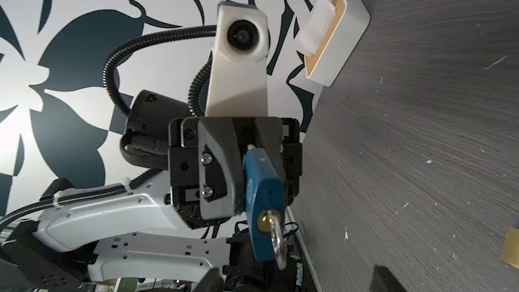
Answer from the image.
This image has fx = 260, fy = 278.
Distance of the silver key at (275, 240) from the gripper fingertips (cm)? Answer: The distance from the fingertips to the silver key at (275, 240) is 2.0 cm.
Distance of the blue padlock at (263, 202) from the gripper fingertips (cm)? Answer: The distance from the fingertips to the blue padlock at (263, 202) is 3.0 cm.
